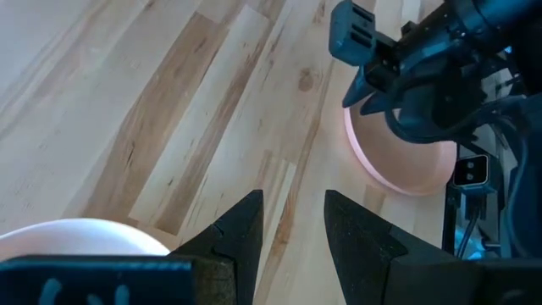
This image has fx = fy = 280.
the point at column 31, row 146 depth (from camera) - 21.9 centimetres
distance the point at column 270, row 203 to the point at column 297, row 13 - 26.2 centimetres
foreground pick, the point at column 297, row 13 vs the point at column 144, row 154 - the point at column 144, row 154
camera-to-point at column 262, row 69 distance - 32.6 centimetres
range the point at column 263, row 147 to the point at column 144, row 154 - 11.8 centimetres
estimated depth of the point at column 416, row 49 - 22.8 centimetres
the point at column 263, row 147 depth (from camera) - 29.8 centimetres
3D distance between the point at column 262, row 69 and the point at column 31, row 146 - 23.2 centimetres
